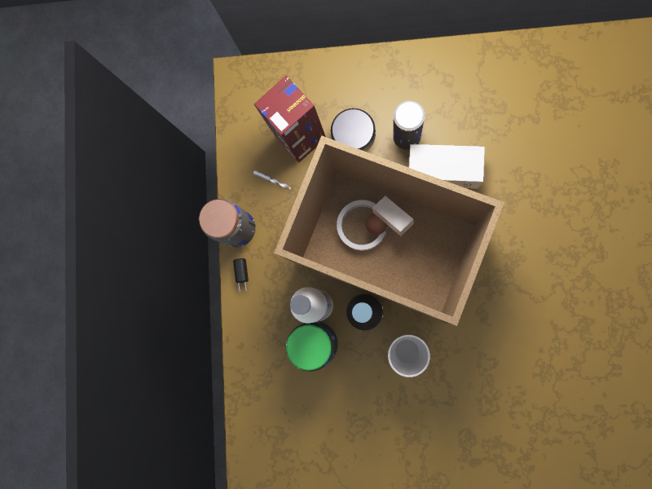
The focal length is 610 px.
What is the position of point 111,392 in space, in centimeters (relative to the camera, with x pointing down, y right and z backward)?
(29.3, -42.6, -120.2)

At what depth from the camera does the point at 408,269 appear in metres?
1.137

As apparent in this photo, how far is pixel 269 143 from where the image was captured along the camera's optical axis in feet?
3.913

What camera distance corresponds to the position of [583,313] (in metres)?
1.099

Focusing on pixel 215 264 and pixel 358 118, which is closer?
pixel 358 118

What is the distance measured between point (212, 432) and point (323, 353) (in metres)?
0.967

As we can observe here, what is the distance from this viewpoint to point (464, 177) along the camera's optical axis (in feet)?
3.548

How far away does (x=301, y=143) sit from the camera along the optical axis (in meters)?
1.101

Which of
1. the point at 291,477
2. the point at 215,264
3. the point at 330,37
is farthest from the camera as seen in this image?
the point at 215,264

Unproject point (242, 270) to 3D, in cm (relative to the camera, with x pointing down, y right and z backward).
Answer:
(4.9, -15.9, -115.0)

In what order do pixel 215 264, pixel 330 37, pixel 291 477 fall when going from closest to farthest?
pixel 291 477 → pixel 330 37 → pixel 215 264

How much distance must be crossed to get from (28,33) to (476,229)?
1.758 meters

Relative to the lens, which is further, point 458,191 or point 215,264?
point 215,264

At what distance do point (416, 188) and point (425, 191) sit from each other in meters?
0.015

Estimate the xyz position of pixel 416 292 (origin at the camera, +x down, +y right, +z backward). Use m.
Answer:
(0.089, 0.168, -1.131)

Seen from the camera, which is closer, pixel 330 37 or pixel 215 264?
pixel 330 37

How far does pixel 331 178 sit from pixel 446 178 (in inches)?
8.29

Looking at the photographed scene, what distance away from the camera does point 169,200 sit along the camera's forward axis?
5.236 ft

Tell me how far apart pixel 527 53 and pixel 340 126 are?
0.386 m

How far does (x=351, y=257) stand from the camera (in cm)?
115.0

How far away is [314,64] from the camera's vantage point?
120.0 centimetres

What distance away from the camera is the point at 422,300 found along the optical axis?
1.128 m

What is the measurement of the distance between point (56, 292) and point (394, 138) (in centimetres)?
134.5
